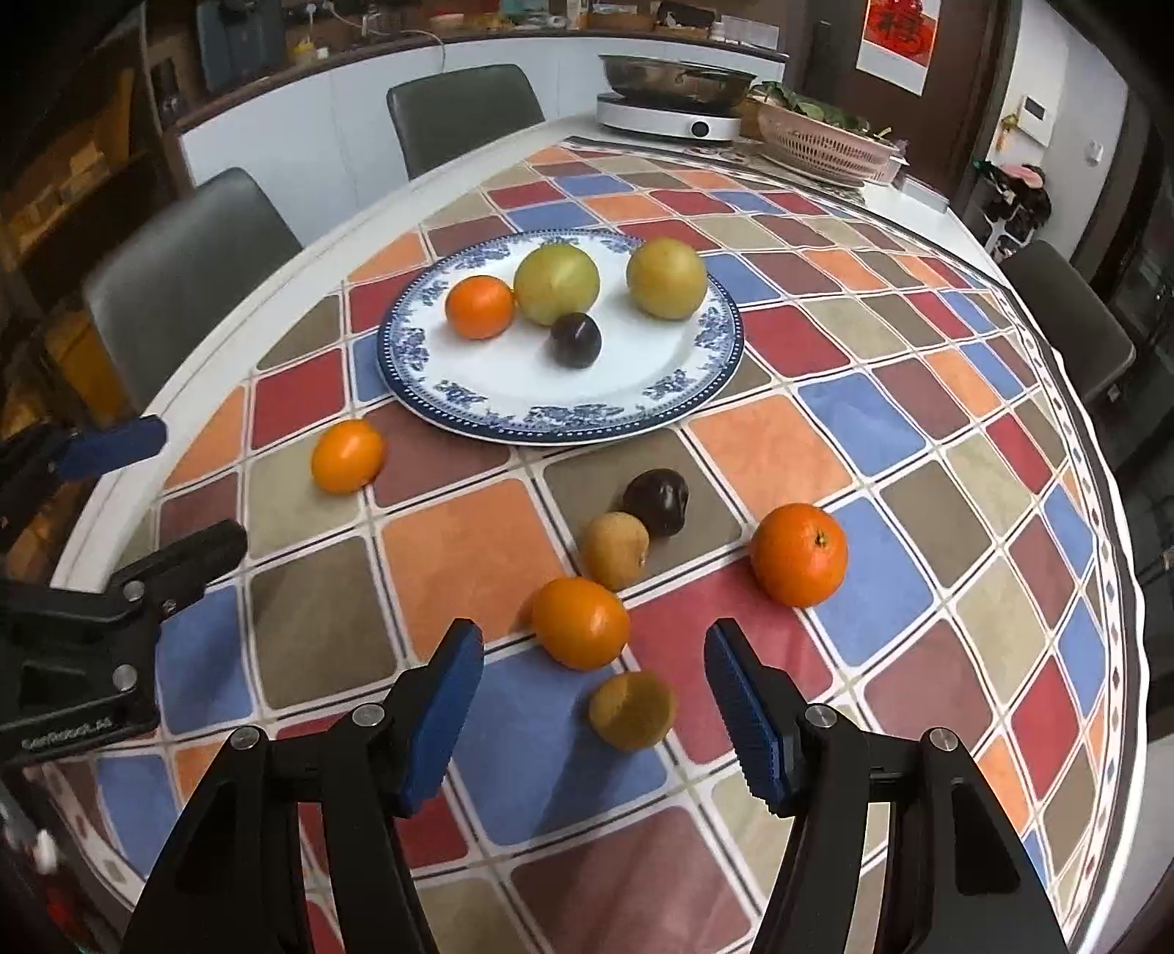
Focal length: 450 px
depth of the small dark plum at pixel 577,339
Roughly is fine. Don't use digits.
twenty-two centimetres

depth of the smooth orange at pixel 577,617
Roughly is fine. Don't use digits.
fourteen centimetres

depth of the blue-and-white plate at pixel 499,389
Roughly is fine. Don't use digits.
twenty-two centimetres

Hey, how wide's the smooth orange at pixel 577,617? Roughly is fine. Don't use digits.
three centimetres

